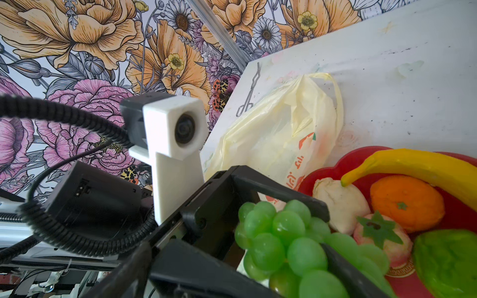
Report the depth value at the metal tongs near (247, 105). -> ~63.9 centimetres
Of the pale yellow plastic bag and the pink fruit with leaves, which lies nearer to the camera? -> The pink fruit with leaves
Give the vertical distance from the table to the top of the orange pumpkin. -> ~6.2 centimetres
